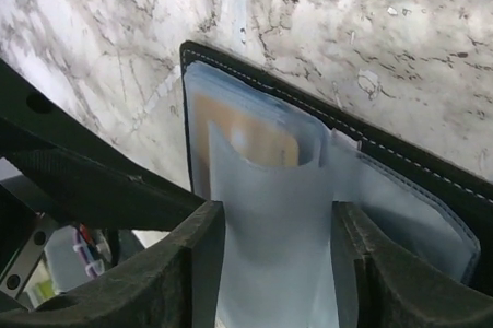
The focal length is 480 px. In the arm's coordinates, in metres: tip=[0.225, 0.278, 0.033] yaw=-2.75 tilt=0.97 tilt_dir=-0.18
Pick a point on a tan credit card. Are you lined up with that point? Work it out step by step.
Tan credit card: pixel (260, 141)
Going straight down, the gripper lands at: (279, 209)
Offset right in the picture ~ -0.019 m
Offset up in the picture ~ 0.015 m
Picture right, in the arm's axes = (cos(yaw), sin(yaw)) = (cos(-2.75), sin(-2.75)) = (-0.924, -0.382)
Picture up, in the arm's axes = (-sin(yaw), cos(yaw)) = (0.382, -0.924)
Move = offset right * picture right + offset up * picture up = -0.019 * (-0.924, -0.382) + 0.015 * (0.382, -0.924) = (0.023, -0.007) m
Target = tip + move = (0.225, 0.278) + (0.023, -0.007) = (0.248, 0.271) m
Length of the move = sqrt(0.023**2 + (-0.007)**2) = 0.024 m
Lined up (within 0.02 m)? 0.024 >= 0.02, so no
